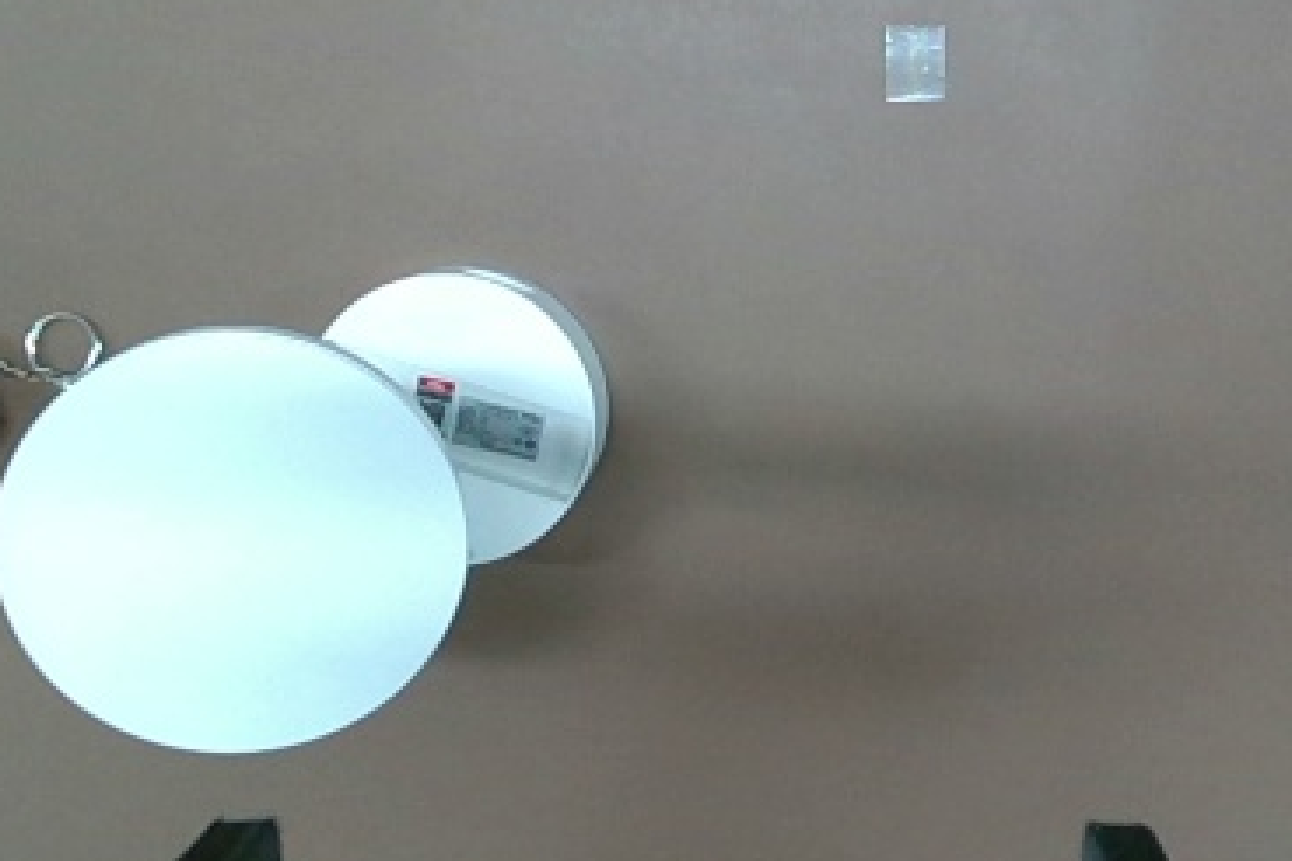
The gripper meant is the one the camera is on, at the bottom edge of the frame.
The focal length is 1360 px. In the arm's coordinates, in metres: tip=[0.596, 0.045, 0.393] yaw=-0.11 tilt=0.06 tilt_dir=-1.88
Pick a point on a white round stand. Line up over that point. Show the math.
White round stand: at (484, 344)
Going straight down, the gripper lands at: (758, 347)
Error right in the image ≈ -0.106 m
Error up in the image ≈ 0.008 m
Image right, in the arm's axes = (cos(yaw), sin(yaw)) = (cos(-0.11), sin(-0.11)) = (0.994, -0.110)
Image up, in the arm's axes = (-sin(yaw), cos(yaw)) = (0.110, 0.994)
Move = error right × image right + error up × image up = -0.106 × (0.994, -0.110) + 0.008 × (0.110, 0.994) = (-0.104, 0.020) m
Goal = tip + move = (0.596, 0.045) + (-0.104, 0.020) = (0.492, 0.065) m
Length of the move = √((-0.104)² + 0.020²) = 0.106 m
Lined up before moving (within 0.02 m)? 0.106 ≥ 0.02, so no
